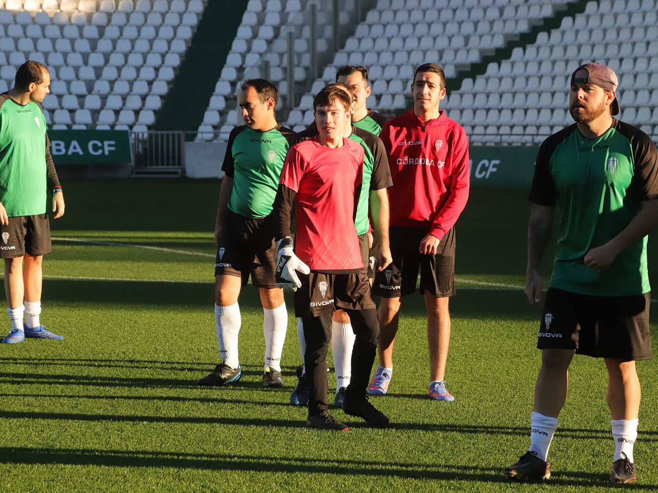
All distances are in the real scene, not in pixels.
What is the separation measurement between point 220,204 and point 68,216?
20607 millimetres

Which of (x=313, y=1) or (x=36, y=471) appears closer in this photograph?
(x=36, y=471)

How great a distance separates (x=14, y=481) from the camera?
24.7ft

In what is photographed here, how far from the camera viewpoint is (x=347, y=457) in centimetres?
820

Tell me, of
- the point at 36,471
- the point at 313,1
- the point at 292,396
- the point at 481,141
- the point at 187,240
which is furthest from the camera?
the point at 313,1

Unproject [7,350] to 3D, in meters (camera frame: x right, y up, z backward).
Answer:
(-2.11, -0.68, -12.37)

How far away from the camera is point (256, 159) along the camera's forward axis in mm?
10575

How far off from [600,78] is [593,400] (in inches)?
129

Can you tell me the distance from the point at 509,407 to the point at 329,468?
214 cm

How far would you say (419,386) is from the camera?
1075 cm

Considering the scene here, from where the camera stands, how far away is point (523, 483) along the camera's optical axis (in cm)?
753

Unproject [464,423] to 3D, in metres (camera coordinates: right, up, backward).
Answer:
(0.66, -0.87, -9.26)

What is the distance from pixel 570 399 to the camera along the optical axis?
33.2ft

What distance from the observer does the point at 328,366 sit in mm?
11852

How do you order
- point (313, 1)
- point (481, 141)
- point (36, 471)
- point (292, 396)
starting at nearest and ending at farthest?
1. point (36, 471)
2. point (292, 396)
3. point (481, 141)
4. point (313, 1)

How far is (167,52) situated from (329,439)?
2004 inches

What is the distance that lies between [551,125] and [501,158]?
5.96 m

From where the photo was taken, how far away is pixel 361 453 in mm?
8298

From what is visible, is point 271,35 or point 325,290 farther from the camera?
point 271,35

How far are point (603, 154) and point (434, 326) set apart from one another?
10.5 feet

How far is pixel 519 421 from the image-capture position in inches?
366

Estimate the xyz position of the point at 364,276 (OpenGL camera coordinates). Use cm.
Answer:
(17, -15, -910)
